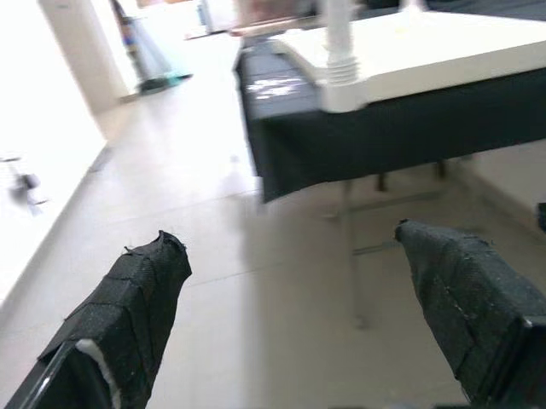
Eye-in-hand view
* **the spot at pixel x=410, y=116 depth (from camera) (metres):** 0.45
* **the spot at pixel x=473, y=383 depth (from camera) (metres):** 0.07
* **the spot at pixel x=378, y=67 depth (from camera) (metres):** 0.44
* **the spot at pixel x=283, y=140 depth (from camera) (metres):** 0.45
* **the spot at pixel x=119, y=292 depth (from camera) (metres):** 0.07
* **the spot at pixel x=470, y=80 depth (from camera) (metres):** 0.43
